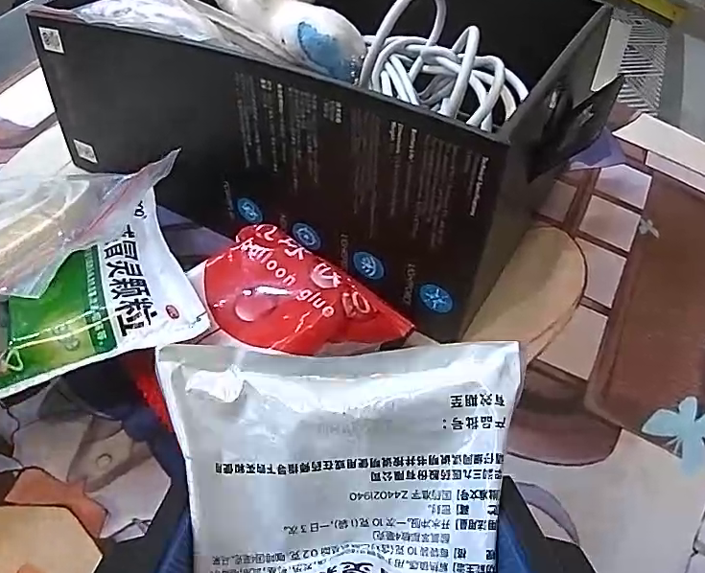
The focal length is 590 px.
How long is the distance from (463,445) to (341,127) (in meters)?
0.08

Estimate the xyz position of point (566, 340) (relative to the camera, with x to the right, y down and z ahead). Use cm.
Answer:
(6.7, 1.6, 17.6)

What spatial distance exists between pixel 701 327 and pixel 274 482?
159 mm

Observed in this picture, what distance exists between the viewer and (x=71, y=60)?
0.18 m

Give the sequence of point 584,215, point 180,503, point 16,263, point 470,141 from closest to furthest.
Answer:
1. point 180,503
2. point 470,141
3. point 16,263
4. point 584,215

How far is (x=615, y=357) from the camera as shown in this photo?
0.565 feet

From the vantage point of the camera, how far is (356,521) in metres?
0.10

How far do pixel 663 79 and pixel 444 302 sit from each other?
26.4 centimetres

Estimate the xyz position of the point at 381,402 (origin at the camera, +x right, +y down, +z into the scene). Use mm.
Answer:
(5, 22, 110)

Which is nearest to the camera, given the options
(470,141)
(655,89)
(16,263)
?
(470,141)

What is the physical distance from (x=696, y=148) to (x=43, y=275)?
0.954 ft

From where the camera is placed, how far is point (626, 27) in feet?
1.22

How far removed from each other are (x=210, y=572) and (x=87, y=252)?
94mm

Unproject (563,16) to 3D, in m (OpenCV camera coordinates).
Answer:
(0.078, -0.102, 0.194)

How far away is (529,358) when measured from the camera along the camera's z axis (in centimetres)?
17.1

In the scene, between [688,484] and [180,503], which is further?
[688,484]

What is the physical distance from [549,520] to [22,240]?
6.27 inches

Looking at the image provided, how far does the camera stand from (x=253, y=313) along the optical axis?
5.94 inches

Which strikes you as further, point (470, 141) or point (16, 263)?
point (16, 263)

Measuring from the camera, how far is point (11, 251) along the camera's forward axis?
14.1 cm

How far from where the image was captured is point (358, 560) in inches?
3.98

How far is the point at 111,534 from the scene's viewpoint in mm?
132

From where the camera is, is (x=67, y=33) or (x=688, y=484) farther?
(x=67, y=33)
